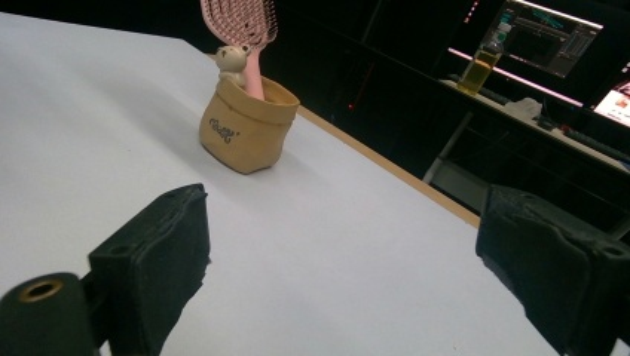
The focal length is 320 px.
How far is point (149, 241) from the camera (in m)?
0.064
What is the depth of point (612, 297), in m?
0.058
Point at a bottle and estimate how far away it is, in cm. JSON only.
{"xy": [489, 54], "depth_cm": 111.7}
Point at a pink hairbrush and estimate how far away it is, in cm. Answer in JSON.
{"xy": [239, 20], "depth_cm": 31.4}
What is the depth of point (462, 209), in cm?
49.2
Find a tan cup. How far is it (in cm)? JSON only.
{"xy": [245, 122], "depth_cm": 28.4}
